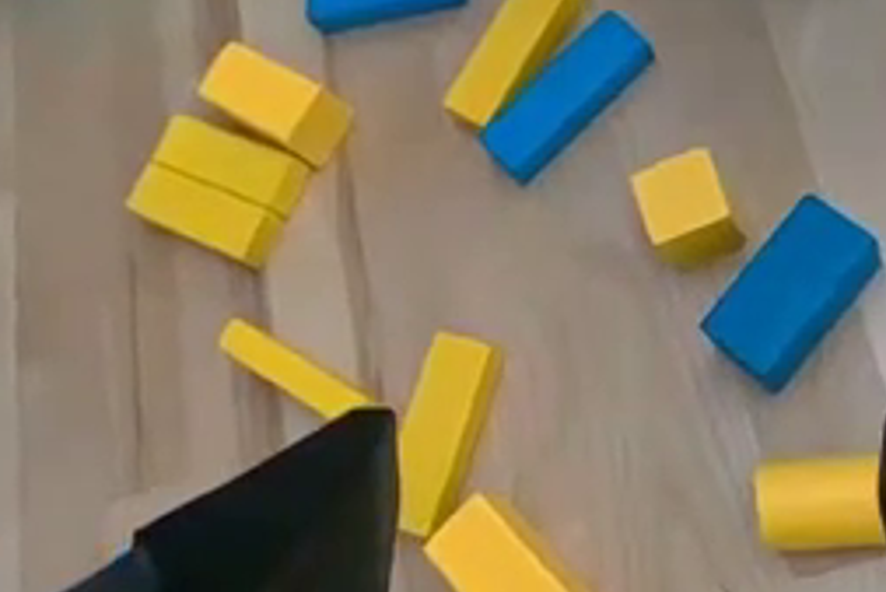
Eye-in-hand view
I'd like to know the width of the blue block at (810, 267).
approximately 3.4 centimetres
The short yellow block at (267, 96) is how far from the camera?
approximately 49.0 centimetres
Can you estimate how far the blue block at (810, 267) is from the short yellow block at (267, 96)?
approximately 24.7 centimetres
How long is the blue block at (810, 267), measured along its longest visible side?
approximately 6.0 centimetres
